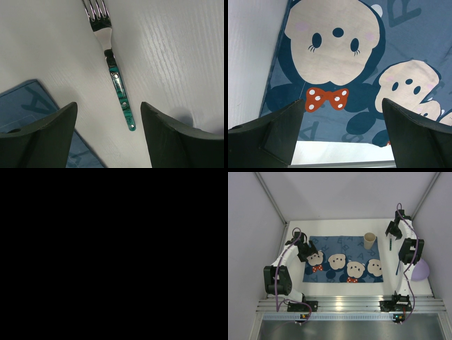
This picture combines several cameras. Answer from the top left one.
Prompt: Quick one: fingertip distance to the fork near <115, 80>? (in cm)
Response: 4.3 centimeters

